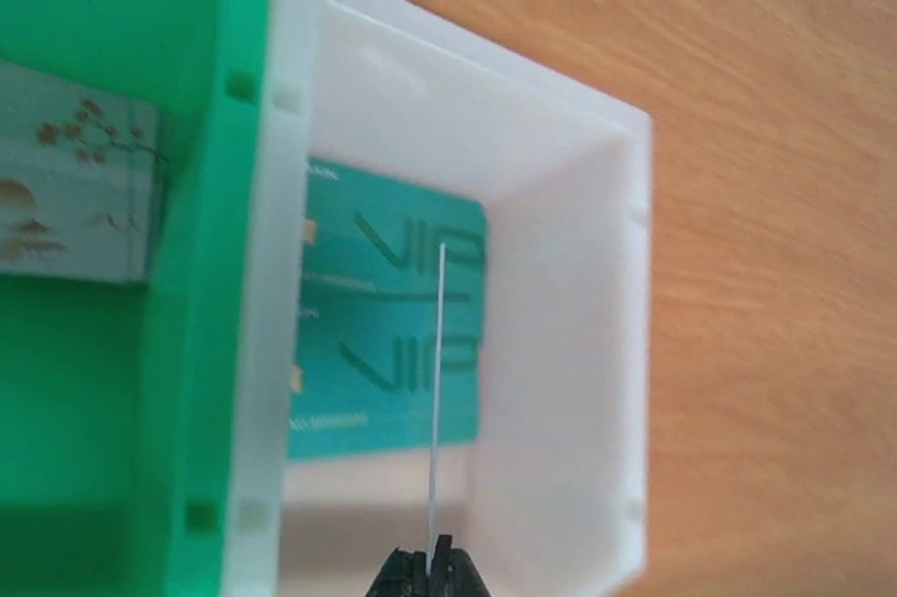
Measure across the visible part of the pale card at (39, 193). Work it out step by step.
True size ≈ 5.5 cm
Endpoints: (33, 275), (49, 75)
Apparent size = √((49 - 33)² + (275 - 75)²) = 201 px
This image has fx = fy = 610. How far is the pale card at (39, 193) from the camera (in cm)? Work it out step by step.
Distance = focal length · true size / apparent size = 610 · 5.5 / 201 = 16.7 cm
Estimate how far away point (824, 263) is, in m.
0.39
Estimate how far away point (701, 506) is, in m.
0.31
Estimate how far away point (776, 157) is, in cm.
36.6
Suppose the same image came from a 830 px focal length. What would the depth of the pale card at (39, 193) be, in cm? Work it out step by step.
Distance = focal length · true size / apparent size = 830 · 5.5 / 201 = 22.7 cm
